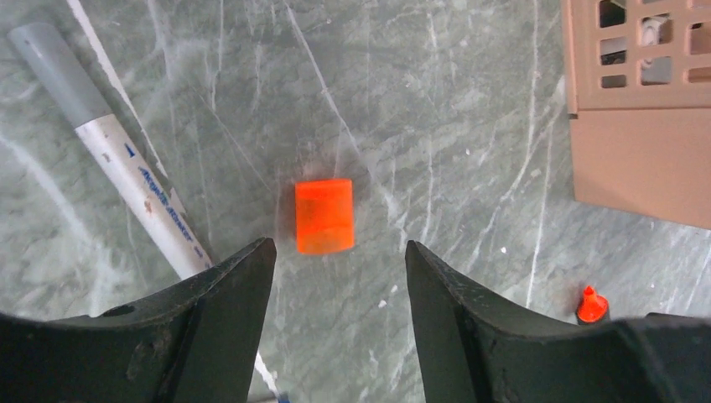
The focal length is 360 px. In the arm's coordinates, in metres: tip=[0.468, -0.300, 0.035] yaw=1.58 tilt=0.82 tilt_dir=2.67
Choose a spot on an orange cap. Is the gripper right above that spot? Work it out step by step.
Orange cap: at (324, 196)
Spot straight below the gripper: (327, 238)
Error right in the image ≈ -0.001 m
Error up in the image ≈ 0.018 m
Image right, in the arm's axes = (cos(yaw), sin(yaw)) = (cos(1.58), sin(1.58)) = (-0.009, 1.000)
Image up, in the arm's axes = (-sin(yaw), cos(yaw)) = (-1.000, -0.009)
Move = error right × image right + error up × image up = -0.001 × (-0.009, 1.000) + 0.018 × (-1.000, -0.009) = (-0.018, -0.001) m
New position = tip + move = (0.468, -0.300) + (-0.018, -0.001) = (0.450, -0.301) m
Distance to move = √((-0.018)² + (-0.001)²) = 0.018 m
Lined up (within 0.02 m)? 0.018 < 0.02, so yes
